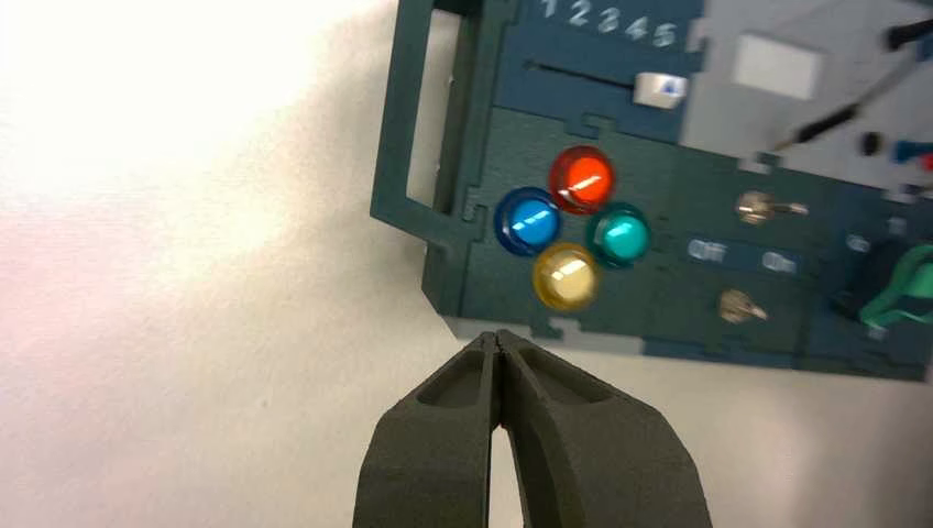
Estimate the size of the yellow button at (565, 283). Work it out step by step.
Real size ≈ 3.5 cm
Endpoints: (565, 242), (565, 310)
Apparent size = 310 − 242 = 68 px
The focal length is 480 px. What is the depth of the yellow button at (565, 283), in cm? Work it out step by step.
Depth = focal length × real size ÷ apparent size = 480 × 3.5 ÷ 68 = 24.7 cm
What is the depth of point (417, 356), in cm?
31.5
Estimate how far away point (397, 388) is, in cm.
31.5
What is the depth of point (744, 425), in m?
0.370
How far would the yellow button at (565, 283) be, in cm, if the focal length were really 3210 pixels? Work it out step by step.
Depth = focal length × real size ÷ apparent size = 3210 × 3.5 ÷ 68 = 165.2 cm
